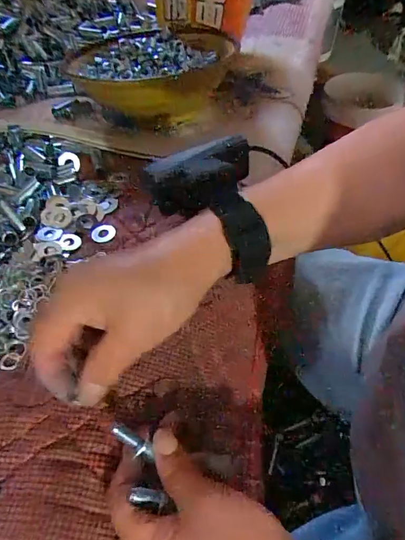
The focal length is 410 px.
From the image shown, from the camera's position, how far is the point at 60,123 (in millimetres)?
455

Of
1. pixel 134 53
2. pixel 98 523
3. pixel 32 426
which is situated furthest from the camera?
pixel 134 53

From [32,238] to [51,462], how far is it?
0.642 ft

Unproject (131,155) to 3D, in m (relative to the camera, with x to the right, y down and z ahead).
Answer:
(-0.076, -0.123, 0.439)

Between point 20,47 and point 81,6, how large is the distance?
0.603 feet

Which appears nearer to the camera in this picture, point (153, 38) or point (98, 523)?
point (98, 523)

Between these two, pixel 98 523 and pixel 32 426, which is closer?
pixel 98 523

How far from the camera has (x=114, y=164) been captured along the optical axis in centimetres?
43.1

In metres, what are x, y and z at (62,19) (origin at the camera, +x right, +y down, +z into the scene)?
(-0.216, -0.388, 0.631)

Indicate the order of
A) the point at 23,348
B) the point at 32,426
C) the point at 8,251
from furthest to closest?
the point at 8,251 → the point at 23,348 → the point at 32,426

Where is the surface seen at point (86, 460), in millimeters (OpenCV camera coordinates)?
(-72, 118, 254)

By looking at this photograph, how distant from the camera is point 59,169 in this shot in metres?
0.424

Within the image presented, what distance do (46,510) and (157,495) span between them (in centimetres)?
6.3

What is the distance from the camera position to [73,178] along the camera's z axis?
421mm

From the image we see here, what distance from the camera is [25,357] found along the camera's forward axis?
0.962ft

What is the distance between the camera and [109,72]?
46.3 centimetres

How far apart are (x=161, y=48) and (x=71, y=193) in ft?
0.748

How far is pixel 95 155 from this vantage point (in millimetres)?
438

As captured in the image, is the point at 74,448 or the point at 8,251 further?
the point at 8,251

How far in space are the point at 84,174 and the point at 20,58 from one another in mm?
239

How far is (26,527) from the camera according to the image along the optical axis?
226mm

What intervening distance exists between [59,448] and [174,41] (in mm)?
468

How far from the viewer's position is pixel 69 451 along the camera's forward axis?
0.838 feet
